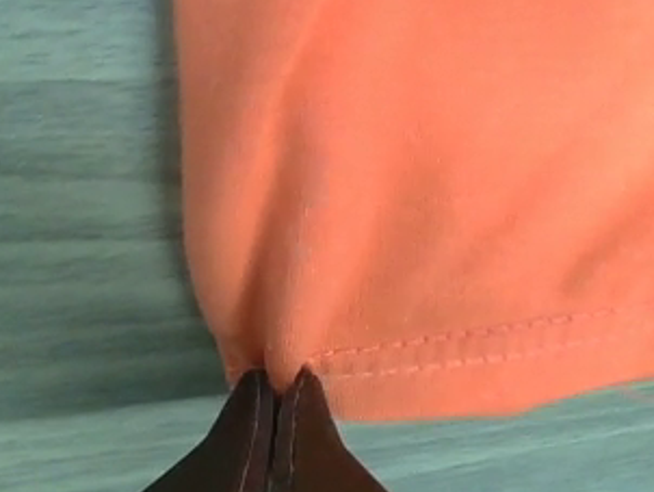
the point at column 460, row 141 depth ... 0.132 m
estimated depth of the point at column 518, row 211 ... 0.142 m
distance from camera to the point at column 254, row 443 ... 0.107 m
sensor-to-point at column 115, row 120 distance ... 0.117 m
the point at column 206, row 137 / the point at column 518, row 211 distance ... 0.055 m
farther one between the point at column 384, row 395 and the point at column 206, row 137 ... the point at column 384, row 395
